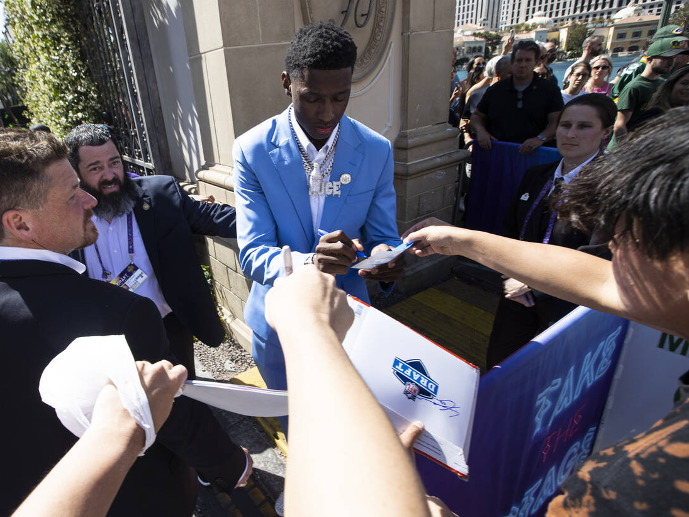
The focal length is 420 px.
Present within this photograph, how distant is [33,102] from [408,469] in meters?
7.40

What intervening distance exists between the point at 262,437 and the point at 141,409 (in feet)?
7.36

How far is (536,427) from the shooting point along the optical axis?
1602mm

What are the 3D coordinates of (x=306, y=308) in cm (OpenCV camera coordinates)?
(-8, 10, 84)

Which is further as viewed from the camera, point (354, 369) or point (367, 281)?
point (367, 281)

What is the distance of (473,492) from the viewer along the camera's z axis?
58.8 inches

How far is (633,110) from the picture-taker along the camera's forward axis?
5249mm

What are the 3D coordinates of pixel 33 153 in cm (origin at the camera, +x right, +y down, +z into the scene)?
(-115, -38, 150)

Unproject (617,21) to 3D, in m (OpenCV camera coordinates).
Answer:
(50.61, -43.89, 78.70)

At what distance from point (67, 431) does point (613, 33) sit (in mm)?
103070

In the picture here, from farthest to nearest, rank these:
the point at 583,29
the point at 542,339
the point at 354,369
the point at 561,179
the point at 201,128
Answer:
the point at 583,29 > the point at 201,128 > the point at 561,179 > the point at 542,339 > the point at 354,369

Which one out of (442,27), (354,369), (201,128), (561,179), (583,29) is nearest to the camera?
(354,369)

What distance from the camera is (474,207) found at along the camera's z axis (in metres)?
5.43

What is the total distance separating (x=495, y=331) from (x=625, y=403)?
924 millimetres

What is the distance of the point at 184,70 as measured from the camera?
3.29 m

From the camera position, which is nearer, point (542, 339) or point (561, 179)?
point (542, 339)

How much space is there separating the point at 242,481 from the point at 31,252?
1.44 meters

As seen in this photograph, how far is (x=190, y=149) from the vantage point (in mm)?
3615

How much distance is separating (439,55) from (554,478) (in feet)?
12.0

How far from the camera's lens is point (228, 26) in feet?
8.80

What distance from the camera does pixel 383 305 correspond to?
4367 mm

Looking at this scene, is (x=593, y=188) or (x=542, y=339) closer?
(x=593, y=188)

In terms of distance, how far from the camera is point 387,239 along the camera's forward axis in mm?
2118
